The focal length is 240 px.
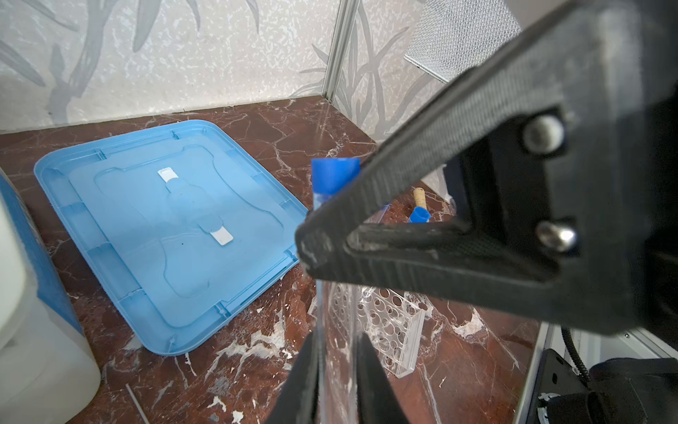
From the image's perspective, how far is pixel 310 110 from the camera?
63.6 cm

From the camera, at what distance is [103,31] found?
37.7 centimetres

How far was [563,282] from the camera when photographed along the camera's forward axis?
0.054 metres

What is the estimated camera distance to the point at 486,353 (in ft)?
1.116

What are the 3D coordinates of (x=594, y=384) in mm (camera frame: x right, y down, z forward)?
(272, 172, 251)

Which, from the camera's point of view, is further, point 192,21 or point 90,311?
point 192,21

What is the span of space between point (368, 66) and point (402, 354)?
652 mm

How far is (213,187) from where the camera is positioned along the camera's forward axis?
1.242ft

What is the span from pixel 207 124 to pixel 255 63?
0.708 ft

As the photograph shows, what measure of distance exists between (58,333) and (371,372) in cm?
22.5

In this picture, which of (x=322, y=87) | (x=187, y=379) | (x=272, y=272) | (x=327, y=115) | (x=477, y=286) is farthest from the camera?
(x=322, y=87)

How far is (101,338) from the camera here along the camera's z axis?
0.232 meters

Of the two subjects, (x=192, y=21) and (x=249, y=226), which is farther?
(x=192, y=21)

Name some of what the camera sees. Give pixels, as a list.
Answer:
- loose blue cap (419, 215)

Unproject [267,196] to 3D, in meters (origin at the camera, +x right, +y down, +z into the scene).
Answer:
(-0.117, -0.022, 0.398)

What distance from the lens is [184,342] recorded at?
9.70 inches

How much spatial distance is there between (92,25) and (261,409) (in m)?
0.557

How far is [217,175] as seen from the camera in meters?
0.397
